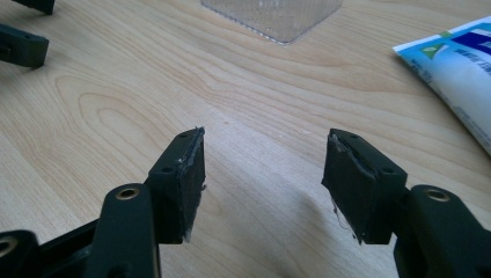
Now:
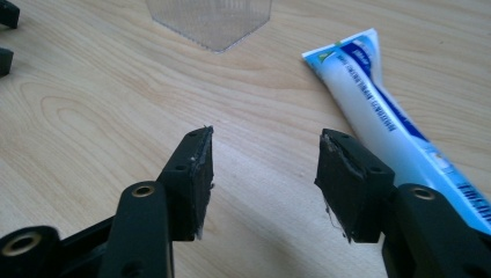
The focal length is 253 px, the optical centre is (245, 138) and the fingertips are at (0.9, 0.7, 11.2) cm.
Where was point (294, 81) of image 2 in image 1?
[386, 82]
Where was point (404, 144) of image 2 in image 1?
out of view
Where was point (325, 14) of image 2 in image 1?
[411, 0]
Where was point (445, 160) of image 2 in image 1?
out of view
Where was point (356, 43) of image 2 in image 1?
[478, 33]
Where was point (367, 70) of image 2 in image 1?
out of view
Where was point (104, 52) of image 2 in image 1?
[149, 42]
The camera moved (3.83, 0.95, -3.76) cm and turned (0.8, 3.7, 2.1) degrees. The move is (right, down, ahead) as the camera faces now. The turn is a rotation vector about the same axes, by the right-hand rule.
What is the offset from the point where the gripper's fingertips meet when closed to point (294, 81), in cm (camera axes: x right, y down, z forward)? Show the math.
Same point in image 1: (386, 82)
Lens distortion: small
With the camera's turn undone = (386, 82) rotated by (-0.8, -3.7, -2.1) degrees = (363, 83)
Shift in x = 363 − 294 = 69 px
Pixels from centre = 363 − 245 = 118 px
Depth = (focal length × move right − pixels from centre × move ahead) ÷ shift = (253 × 3.83 − 118 × (-3.76)) ÷ 69 = (968.99 − (-443.68)) ÷ 69 = 1412.67 ÷ 69 = 20.5 cm
Right of the camera = (x − centre x) × depth ÷ focal length = (294 − 245) × 20.5 ÷ 253 = 4.0 cm
Down from the camera = (y − centre y) × depth ÷ focal length = (81 − 138) × 20.5 ÷ 253 = -4.6 cm
Offset = (right, down, depth) − fingertips = (4.0, -4.6, 20.5) − (0.9, 0.7, 11.2) = (3.1, -5.3, 9.3) cm
Would closing now pinch that exact spot? no
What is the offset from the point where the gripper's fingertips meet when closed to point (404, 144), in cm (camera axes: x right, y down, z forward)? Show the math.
Same point in image 1: out of view, so can't triangulate
Estimated depth ≈ 13.0 cm
Right of the camera = (x − centre x) × depth ÷ focal length = (404 − 245) × 13.0 ÷ 253 = 8.2 cm
Down from the camera = (y − centre y) × depth ÷ focal length = (144 − 138) × 13.0 ÷ 253 = 0.3 cm
Offset = (right, down, depth) − fingertips = (8.2, 0.3, 13.0) − (0.9, 0.7, 11.2) = (7.3, -0.4, 1.8) cm
Would closing now pinch that exact spot? no
